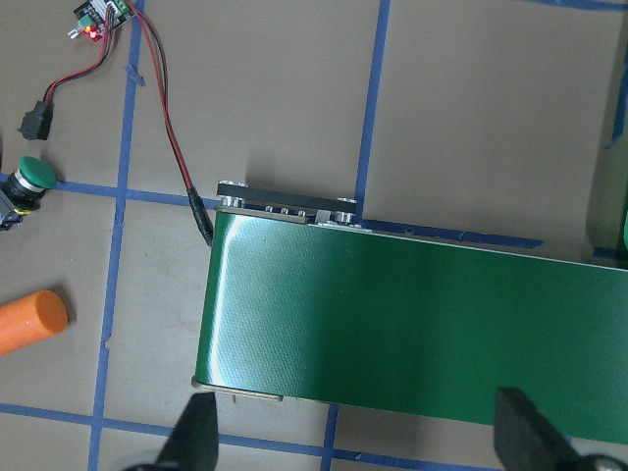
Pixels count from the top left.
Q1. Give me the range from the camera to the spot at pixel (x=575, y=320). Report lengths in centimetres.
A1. 38.3 cm

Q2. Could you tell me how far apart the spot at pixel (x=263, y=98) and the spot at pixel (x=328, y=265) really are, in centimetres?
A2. 18.6 cm

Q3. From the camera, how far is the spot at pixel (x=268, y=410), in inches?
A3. 18.4 in

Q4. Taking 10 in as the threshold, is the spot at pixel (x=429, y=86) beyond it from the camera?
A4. yep

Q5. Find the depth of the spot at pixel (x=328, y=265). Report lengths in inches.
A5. 15.1 in

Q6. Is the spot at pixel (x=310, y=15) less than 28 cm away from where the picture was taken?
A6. nope

